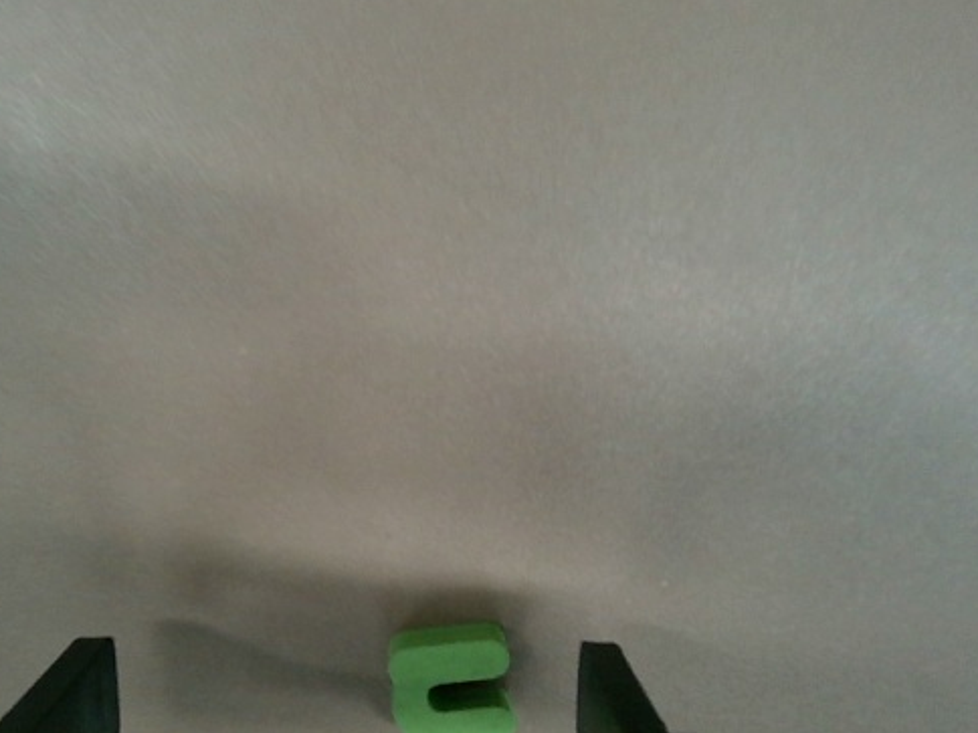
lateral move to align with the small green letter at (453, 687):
22 millimeters to the right
